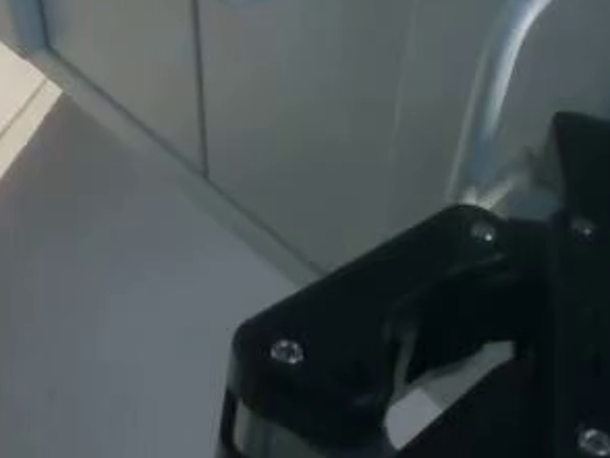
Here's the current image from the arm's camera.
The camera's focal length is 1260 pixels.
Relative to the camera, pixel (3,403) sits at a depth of 1.28m.
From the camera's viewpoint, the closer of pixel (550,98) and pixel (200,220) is pixel (550,98).
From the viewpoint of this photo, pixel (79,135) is 1.31m away.
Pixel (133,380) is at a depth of 1.25m.
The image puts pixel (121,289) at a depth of 1.27m.
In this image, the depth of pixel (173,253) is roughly 1.27m.
